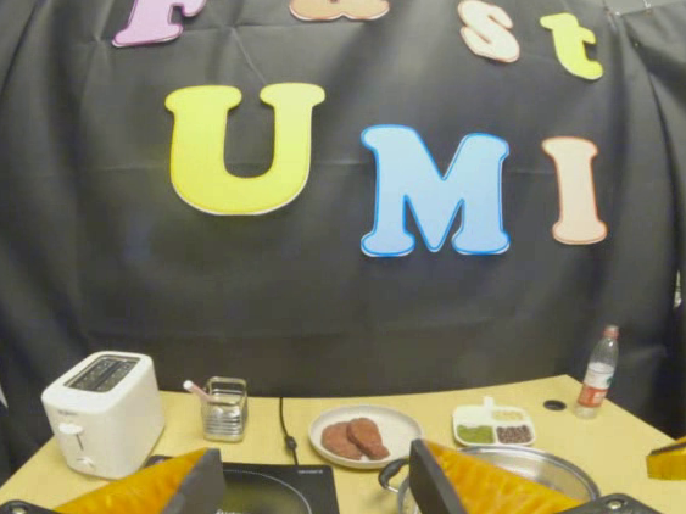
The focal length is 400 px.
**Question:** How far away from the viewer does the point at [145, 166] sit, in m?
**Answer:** 0.764 meters

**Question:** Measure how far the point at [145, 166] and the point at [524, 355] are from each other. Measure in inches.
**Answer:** 42.5 inches

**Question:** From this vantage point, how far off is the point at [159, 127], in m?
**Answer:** 0.761 meters

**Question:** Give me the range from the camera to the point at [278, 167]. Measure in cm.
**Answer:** 80.6 centimeters

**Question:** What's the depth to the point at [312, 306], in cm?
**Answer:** 86.1 centimeters

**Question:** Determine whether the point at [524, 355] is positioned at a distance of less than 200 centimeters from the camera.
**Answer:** Yes

